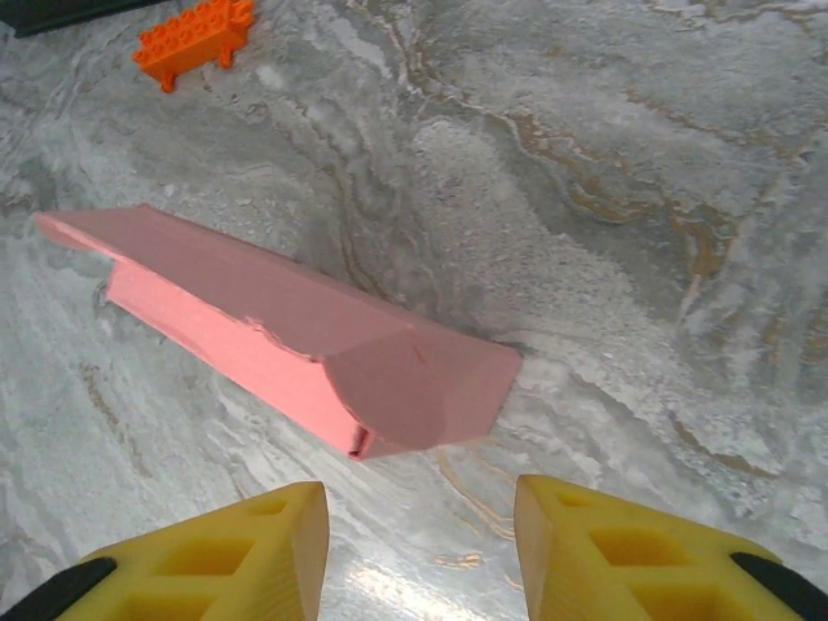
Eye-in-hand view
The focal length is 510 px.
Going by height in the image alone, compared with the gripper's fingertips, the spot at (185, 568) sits lower.
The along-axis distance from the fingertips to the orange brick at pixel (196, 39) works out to 347 millimeters.
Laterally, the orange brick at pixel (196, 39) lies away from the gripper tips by 160 millimeters left.
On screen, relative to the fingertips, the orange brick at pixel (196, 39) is higher.
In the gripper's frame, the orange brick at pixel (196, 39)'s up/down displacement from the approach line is 96 millimeters up.
